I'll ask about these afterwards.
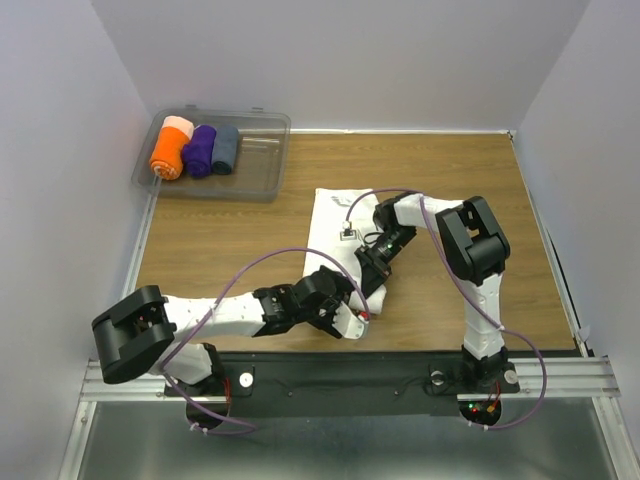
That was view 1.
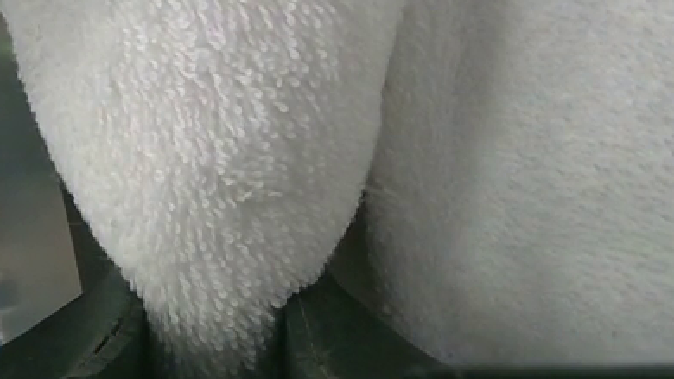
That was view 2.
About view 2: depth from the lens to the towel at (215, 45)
8.6 cm
